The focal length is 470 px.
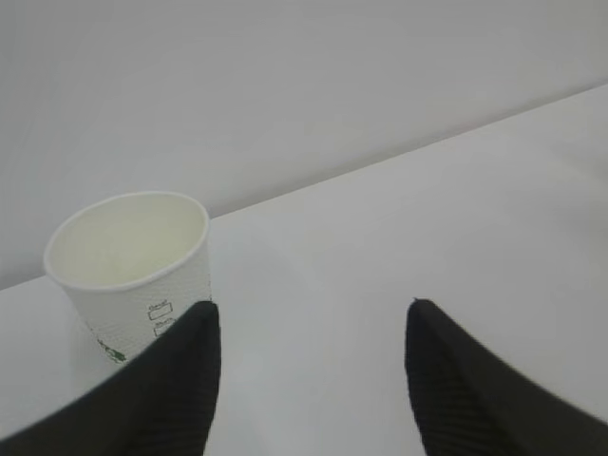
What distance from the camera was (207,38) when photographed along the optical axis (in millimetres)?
401

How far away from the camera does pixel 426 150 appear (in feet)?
1.877

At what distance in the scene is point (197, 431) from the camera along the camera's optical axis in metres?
0.095

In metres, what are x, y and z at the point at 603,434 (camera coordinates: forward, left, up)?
(0.067, -0.043, -0.032)

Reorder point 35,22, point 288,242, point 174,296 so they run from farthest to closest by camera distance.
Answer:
point 288,242
point 35,22
point 174,296

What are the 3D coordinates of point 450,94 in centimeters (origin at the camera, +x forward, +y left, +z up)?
(58.1, -18.1, 14.6)

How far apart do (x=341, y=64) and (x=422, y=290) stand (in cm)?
24.6

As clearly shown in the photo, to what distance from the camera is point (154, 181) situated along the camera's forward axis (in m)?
0.448

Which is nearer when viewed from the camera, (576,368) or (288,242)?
(576,368)

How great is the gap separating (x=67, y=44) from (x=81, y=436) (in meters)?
0.358

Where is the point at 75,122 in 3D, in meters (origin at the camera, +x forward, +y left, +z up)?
(0.385, 0.187, 0.074)

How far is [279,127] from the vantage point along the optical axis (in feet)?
1.593

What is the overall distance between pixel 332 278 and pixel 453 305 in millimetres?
98

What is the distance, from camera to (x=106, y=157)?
0.413 metres

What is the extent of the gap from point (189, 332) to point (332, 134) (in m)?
0.445

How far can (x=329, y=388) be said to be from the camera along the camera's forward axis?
0.305 m

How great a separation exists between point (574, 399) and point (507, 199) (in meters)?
0.230

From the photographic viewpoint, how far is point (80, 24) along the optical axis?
1.148 ft

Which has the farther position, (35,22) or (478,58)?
(478,58)

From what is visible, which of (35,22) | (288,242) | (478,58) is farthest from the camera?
(478,58)

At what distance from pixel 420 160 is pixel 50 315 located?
40.9cm

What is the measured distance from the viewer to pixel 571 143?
56.4 centimetres

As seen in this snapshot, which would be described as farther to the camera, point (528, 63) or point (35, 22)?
point (528, 63)
